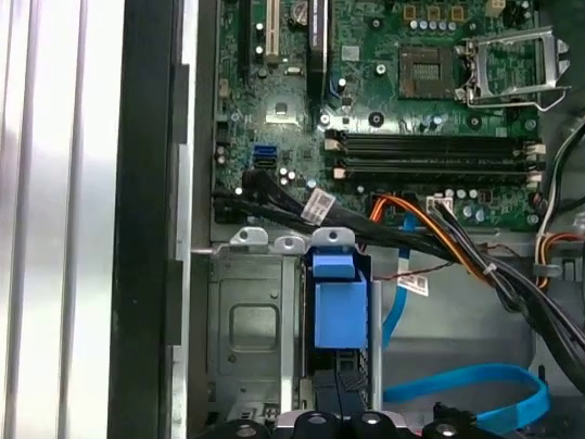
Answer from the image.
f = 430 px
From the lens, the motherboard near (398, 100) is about 32.3 centimetres away.
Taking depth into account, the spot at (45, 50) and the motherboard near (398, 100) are 28.3 centimetres apart.
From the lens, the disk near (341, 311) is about 17.3 centimetres away.
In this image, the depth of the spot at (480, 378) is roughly 19.7 centimetres.
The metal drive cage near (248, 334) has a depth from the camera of 32.6 centimetres.
